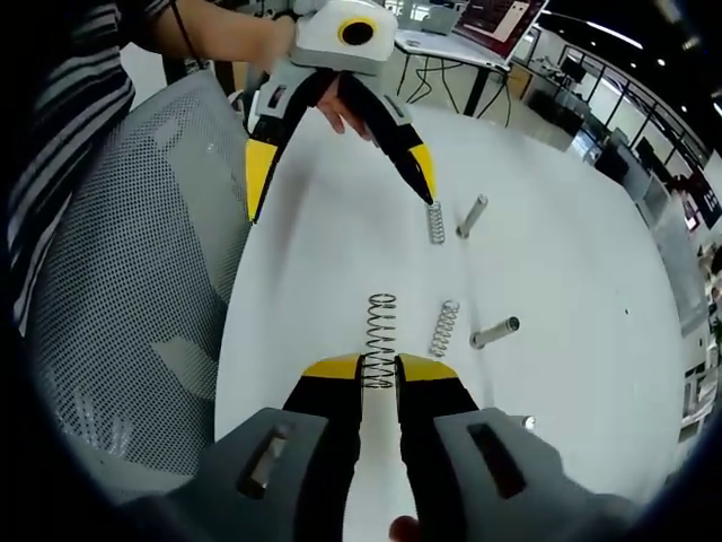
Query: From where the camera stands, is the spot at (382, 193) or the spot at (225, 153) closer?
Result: spot at (225, 153)
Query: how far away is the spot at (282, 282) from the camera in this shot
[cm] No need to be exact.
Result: 21
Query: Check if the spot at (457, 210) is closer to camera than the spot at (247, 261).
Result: Nope.
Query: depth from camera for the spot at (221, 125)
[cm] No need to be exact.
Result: 20
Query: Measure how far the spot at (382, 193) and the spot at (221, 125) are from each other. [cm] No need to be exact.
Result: 21
